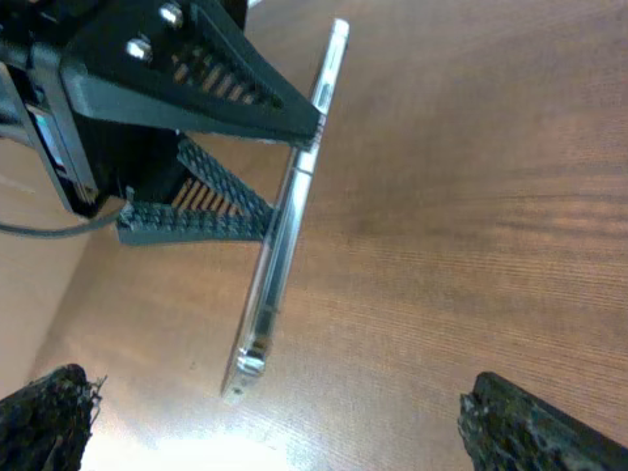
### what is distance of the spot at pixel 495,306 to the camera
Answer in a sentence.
It's 26.8 centimetres away.

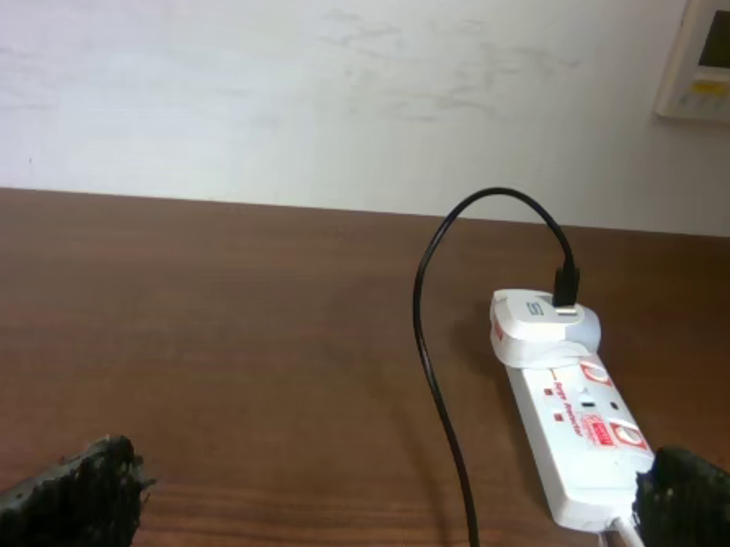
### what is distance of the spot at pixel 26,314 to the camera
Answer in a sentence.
It's 42.1 centimetres away.

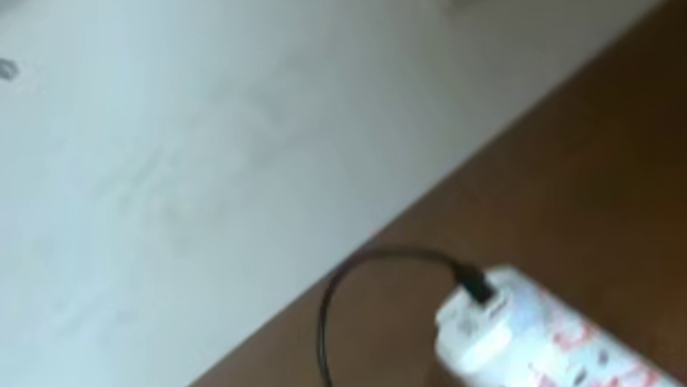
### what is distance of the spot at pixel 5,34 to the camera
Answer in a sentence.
It's 58.1 centimetres away.

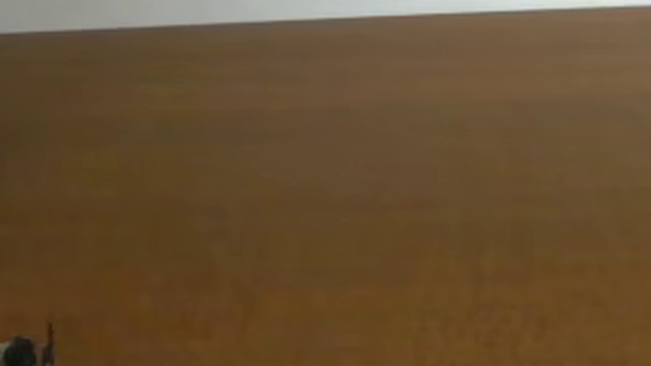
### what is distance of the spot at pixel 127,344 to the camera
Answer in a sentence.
It's 34.2 centimetres away.

